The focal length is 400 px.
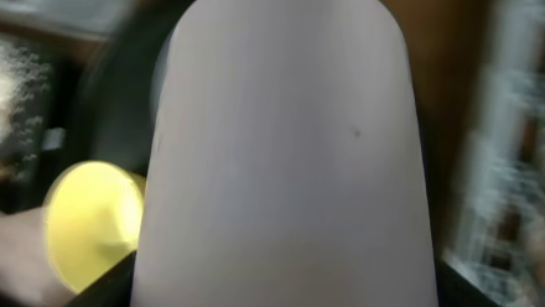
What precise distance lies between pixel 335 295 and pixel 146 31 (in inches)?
15.95

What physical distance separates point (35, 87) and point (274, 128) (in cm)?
50.4

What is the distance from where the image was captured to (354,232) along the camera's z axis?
0.221ft

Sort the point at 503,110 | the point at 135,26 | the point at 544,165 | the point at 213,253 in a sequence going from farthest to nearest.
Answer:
the point at 135,26 → the point at 544,165 → the point at 503,110 → the point at 213,253

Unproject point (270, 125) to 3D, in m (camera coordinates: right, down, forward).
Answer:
(0.000, -0.005, 0.070)

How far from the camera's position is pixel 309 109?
0.235 feet

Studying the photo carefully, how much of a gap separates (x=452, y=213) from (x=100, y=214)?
0.333 meters

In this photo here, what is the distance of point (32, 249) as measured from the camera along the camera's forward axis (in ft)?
1.547

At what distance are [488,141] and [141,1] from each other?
0.364 m

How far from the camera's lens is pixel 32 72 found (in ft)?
1.584

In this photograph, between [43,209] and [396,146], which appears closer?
[396,146]

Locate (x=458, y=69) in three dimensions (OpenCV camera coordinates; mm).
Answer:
(143, -64, 299)

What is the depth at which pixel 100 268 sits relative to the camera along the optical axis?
40.5 cm

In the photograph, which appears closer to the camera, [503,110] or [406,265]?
[406,265]

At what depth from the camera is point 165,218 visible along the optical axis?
74 mm

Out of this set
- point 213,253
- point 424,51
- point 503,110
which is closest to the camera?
point 213,253

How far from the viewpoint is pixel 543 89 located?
0.865 ft

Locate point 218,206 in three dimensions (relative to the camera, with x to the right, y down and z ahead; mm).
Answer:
(-9, 9, 68)

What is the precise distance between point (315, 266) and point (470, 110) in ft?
0.902

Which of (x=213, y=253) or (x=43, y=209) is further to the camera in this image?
(x=43, y=209)

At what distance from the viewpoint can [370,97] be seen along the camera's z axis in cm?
7.8

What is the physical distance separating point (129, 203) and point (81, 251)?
0.064 m

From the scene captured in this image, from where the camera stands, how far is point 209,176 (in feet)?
0.230
